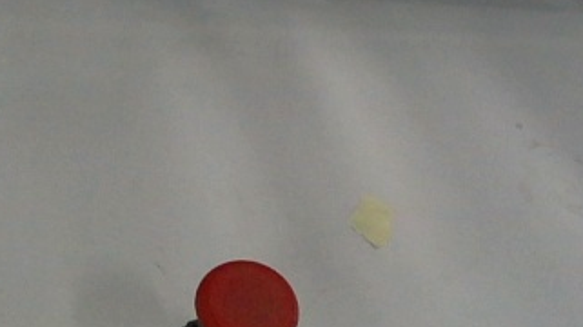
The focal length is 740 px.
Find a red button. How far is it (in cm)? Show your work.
Position in the image: (246, 304)
Edge pixels: (197, 307), (298, 307)
Span in the image = 298 - 197 = 101 px
True span ≈ 3.7 cm
Distance = focal length × true span / span in the image = 740 × 3.7 / 101 = 27.1 cm
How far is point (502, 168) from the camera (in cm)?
48.6
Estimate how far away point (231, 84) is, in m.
0.450
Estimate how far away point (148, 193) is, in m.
0.378
